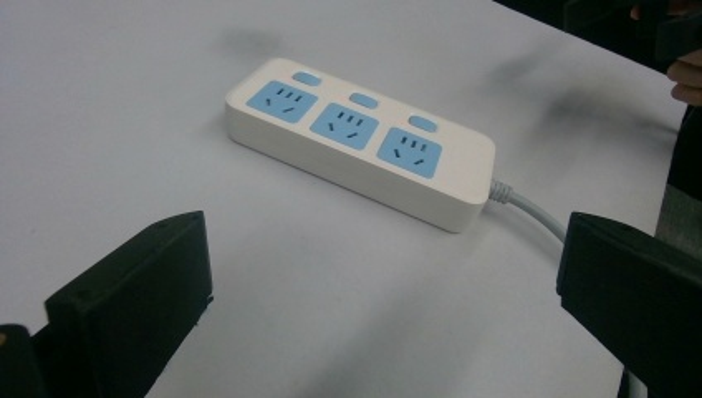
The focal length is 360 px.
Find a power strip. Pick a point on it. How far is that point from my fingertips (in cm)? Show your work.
Where the fingertips would meet: pixel (381, 223), depth ≈ 11.4 cm
Power strip: pixel (361, 140), depth ≈ 21.1 cm
Forward = object depth − fingertip depth = 21.1 − 11.4 = 9.7 cm
Right of the fingertips ≈ -0.3 cm
Down from the fingertips ≈ -4.2 cm
Distance = √(forward² + right² + down²) = √(9.7² + (-0.3)² + (-4.2)²) = 10.6 cm
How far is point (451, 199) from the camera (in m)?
0.197
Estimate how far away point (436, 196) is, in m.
0.199
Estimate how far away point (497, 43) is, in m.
0.419
